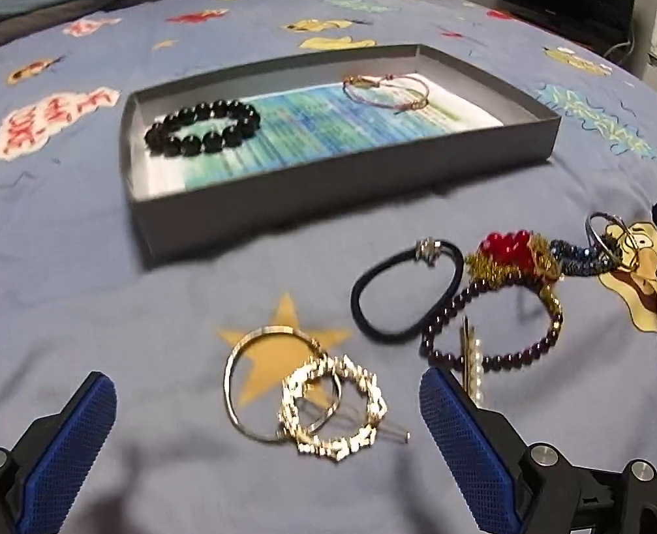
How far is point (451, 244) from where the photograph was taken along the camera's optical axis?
0.644ft

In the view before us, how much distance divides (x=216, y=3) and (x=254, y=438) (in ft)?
3.164

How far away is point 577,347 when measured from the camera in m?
0.167

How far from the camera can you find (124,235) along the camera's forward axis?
0.686ft

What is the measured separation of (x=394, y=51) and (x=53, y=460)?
0.420m

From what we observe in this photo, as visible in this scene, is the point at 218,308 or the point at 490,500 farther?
the point at 218,308

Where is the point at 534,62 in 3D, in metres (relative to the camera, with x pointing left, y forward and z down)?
(-0.323, 0.495, -0.301)

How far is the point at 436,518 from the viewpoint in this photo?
119 mm

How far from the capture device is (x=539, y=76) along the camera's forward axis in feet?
1.450

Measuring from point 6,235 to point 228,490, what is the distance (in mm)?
220

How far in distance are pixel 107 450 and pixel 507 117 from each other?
35.5 cm

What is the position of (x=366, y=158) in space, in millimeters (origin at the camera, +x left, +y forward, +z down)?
(-21, 200, -55)

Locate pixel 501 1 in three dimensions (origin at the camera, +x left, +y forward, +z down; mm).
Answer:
(-848, 1432, -1197)

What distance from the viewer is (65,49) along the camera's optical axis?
55.2cm

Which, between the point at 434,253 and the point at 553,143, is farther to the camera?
the point at 553,143

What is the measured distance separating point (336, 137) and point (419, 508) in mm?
243

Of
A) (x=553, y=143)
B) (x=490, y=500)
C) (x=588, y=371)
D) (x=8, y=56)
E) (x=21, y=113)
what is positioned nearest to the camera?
(x=490, y=500)

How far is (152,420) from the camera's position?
133 mm

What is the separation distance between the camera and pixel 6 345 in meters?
0.139

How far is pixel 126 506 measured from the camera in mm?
108

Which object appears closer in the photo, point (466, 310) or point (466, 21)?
point (466, 310)

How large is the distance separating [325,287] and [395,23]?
2.016 ft

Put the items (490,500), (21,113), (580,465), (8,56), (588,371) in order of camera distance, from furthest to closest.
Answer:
(8,56)
(21,113)
(588,371)
(580,465)
(490,500)
